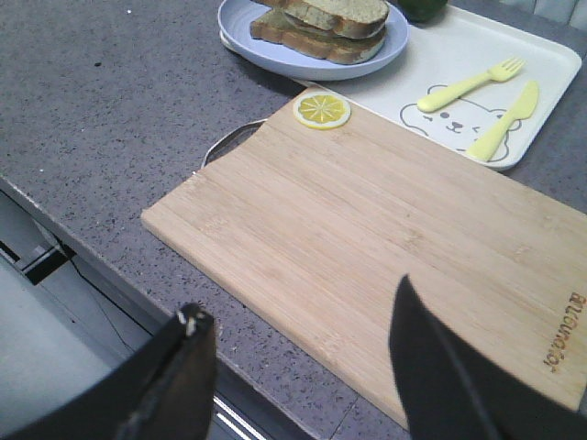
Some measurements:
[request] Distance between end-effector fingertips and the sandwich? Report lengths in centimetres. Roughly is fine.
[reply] 43cm
